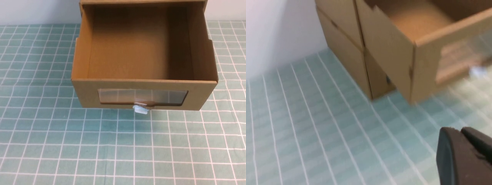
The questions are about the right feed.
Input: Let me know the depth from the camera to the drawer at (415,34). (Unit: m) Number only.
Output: 0.534
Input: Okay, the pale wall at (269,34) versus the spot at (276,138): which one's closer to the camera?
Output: spot at (276,138)
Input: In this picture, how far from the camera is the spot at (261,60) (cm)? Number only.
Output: 71.4
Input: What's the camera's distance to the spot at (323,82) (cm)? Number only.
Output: 68.4
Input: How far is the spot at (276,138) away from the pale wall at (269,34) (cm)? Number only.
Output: 31.2
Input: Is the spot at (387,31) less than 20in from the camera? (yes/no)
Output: Yes.
